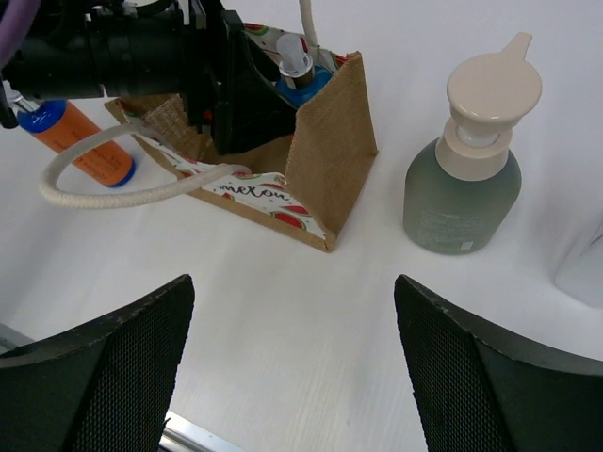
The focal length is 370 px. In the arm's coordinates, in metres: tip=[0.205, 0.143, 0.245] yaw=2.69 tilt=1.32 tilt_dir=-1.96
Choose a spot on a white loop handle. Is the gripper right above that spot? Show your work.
White loop handle: at (57, 197)
Spot straight below the gripper: (349, 350)
Offset right in the image ≈ -0.150 m
Offset up in the image ≈ 0.066 m
Image right, in the arm's axes = (cos(yaw), sin(yaw)) = (cos(2.69), sin(2.69)) = (-0.900, 0.436)
Image up, in the arm's axes = (-sin(yaw), cos(yaw)) = (-0.436, -0.900)
Move = offset right · image right + offset up · image up = -0.150 · (-0.900, 0.436) + 0.066 · (-0.436, -0.900) = (0.106, -0.125) m
Goal = tip + move = (0.205, 0.143) + (0.106, -0.125) = (0.311, 0.018) m
Distance to move = √(0.106² + (-0.125)²) = 0.164 m
Lined up (within 0.02 m)? 0.164 ≥ 0.02, so no
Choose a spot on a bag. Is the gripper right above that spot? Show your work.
Bag: at (302, 188)
Spot straight below the gripper: (349, 350)
Offset right in the image ≈ -0.020 m
Offset up in the image ≈ 0.113 m
Image right, in the arm's axes = (cos(yaw), sin(yaw)) = (cos(2.69), sin(2.69)) = (-0.900, 0.436)
Image up, in the arm's axes = (-sin(yaw), cos(yaw)) = (-0.436, -0.900)
Move = offset right · image right + offset up · image up = -0.020 · (-0.900, 0.436) + 0.113 · (-0.436, -0.900) = (-0.031, -0.110) m
Goal = tip + move = (0.205, 0.143) + (-0.031, -0.110) = (0.174, 0.033) m
Distance to move = √((-0.031)² + (-0.110)²) = 0.114 m
Lined up (within 0.02 m)? 0.114 ≥ 0.02, so no
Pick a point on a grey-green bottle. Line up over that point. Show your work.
Grey-green bottle: at (464, 179)
Spot straight below the gripper: (349, 350)
Offset right in the image ≈ 0.097 m
Offset up in the image ≈ 0.093 m
Image right, in the arm's axes = (cos(yaw), sin(yaw)) = (cos(2.69), sin(2.69)) = (-0.900, 0.436)
Image up, in the arm's axes = (-sin(yaw), cos(yaw)) = (-0.436, -0.900)
Move = offset right · image right + offset up · image up = 0.097 · (-0.900, 0.436) + 0.093 · (-0.436, -0.900) = (-0.128, -0.041) m
Goal = tip + move = (0.205, 0.143) + (-0.128, -0.041) = (0.077, 0.102) m
Distance to move = √((-0.128)² + (-0.041)²) = 0.134 m
Lined up before moving (within 0.02 m)? 0.134 ≥ 0.02, so no
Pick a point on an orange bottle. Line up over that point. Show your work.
Orange bottle: at (57, 122)
Spot straight below the gripper: (349, 350)
Offset right in the image ≈ -0.295 m
Offset up in the image ≈ 0.232 m
Image right, in the arm's axes = (cos(yaw), sin(yaw)) = (cos(2.69), sin(2.69)) = (-0.900, 0.436)
Image up, in the arm's axes = (-sin(yaw), cos(yaw)) = (-0.436, -0.900)
Move = offset right · image right + offset up · image up = -0.295 · (-0.900, 0.436) + 0.232 · (-0.436, -0.900) = (0.164, -0.337) m
Goal = tip + move = (0.205, 0.143) + (0.164, -0.337) = (0.369, -0.194) m
Distance to move = √(0.164² + (-0.337)²) = 0.375 m
Lined up before moving (within 0.02 m)? 0.375 ≥ 0.02, so no
